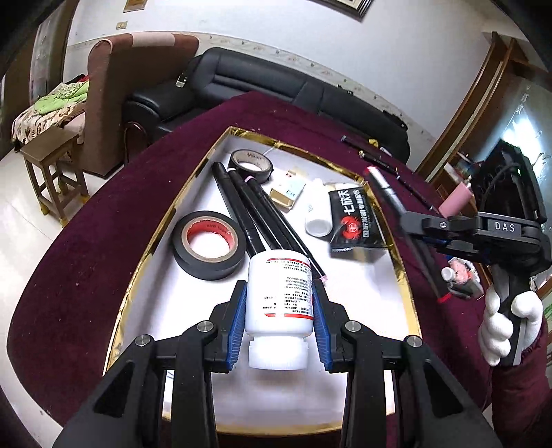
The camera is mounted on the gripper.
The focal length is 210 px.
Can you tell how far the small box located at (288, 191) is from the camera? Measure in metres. 0.246 m
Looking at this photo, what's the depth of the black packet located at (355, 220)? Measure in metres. 0.232 m
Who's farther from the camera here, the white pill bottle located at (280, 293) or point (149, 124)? Point (149, 124)
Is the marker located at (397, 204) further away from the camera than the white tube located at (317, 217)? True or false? False
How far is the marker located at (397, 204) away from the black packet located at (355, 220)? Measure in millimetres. 71 mm
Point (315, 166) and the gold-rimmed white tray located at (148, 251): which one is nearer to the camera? The gold-rimmed white tray located at (148, 251)
